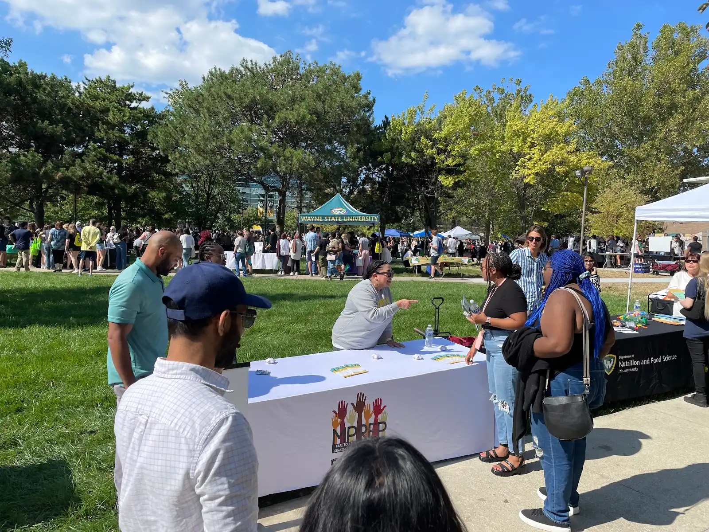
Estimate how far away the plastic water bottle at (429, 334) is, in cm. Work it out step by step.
Edge pixels: (429, 324), (428, 347)
Actual size ≈ 23.2 cm
Size in the image = sqrt((429 - 428)^2 + (347 - 324)^2) = 23 px
Focal length ≈ 460 px
Distance from the camera = focal length * actual size / size in the image = 460 * 23.2 / 23 = 464.0 cm
